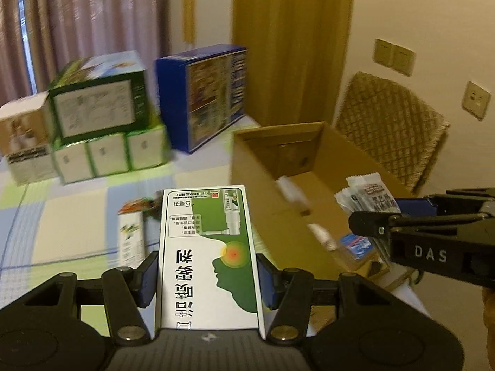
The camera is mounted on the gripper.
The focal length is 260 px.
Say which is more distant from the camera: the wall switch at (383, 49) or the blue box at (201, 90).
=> wall switch
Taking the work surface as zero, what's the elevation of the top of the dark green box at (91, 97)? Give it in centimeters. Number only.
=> 22.5
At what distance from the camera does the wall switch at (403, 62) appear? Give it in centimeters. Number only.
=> 60.9
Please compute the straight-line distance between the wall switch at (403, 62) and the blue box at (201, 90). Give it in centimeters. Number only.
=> 69.4
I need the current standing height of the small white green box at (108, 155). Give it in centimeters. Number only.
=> 9.2
